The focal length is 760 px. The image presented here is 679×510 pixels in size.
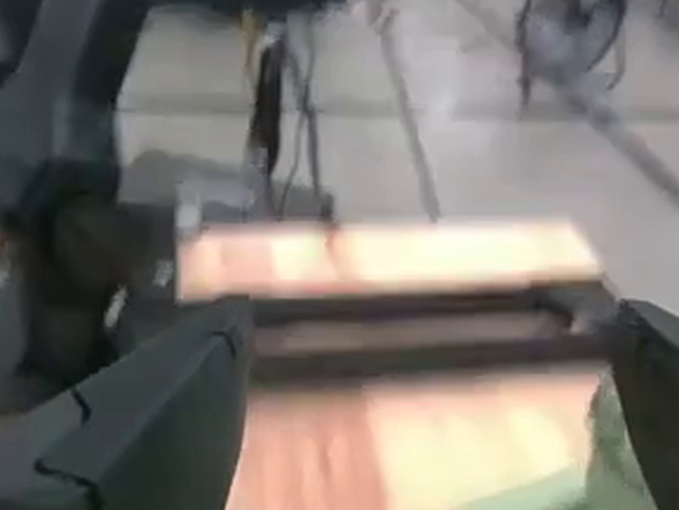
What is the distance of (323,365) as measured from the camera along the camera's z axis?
0.490m

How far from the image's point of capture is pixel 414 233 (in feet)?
2.083

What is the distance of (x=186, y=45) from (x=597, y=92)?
189.7 cm

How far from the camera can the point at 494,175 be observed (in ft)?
8.871

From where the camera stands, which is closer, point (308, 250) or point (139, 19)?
point (139, 19)

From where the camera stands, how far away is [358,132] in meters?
2.860

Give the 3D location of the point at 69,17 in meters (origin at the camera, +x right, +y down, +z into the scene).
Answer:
(-0.135, -0.119, 0.378)

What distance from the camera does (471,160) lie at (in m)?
2.773

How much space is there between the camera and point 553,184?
2681mm

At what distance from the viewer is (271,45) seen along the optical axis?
133.8cm

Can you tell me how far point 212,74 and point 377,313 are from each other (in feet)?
9.131

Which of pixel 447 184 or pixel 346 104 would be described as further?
pixel 346 104

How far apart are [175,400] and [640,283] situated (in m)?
2.340

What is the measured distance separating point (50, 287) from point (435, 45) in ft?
11.622

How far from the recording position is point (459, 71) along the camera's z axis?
349.8 centimetres

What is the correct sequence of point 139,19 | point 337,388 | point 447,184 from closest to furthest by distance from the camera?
point 139,19, point 337,388, point 447,184

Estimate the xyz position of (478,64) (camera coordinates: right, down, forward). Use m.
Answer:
(0.671, -0.920, 3.611)

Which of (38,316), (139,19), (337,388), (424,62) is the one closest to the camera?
(139,19)

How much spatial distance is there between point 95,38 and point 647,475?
1.154 ft

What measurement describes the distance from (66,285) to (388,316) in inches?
8.49

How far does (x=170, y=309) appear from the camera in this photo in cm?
50.0

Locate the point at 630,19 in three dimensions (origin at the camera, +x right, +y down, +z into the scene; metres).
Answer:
(1.773, -1.427, 4.481)

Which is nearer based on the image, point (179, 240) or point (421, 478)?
point (421, 478)
